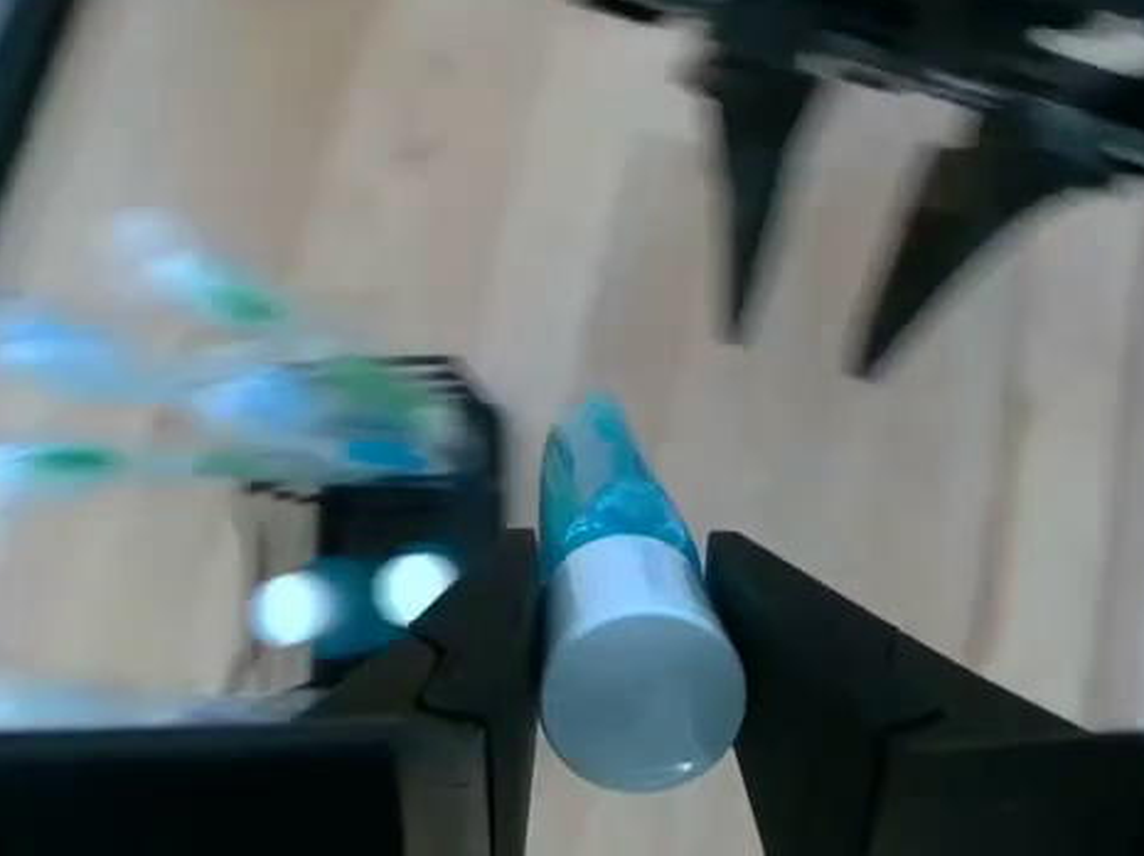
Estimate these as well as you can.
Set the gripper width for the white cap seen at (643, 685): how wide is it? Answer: Approximately 2.0 cm.
